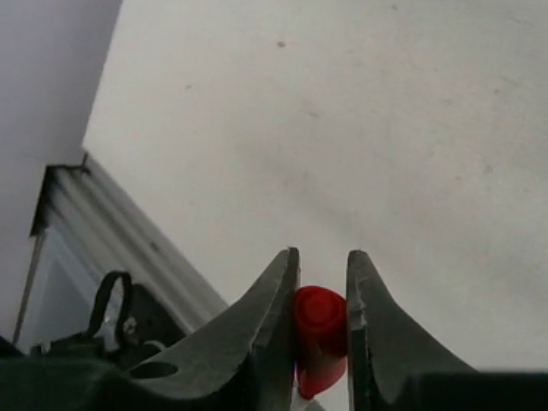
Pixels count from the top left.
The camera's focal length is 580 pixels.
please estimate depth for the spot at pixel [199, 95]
20.5 inches
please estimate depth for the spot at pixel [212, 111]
19.9 inches
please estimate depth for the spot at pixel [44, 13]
24.7 inches
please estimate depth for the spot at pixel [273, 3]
17.8 inches
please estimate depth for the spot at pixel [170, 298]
21.9 inches
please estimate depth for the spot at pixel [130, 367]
18.7 inches
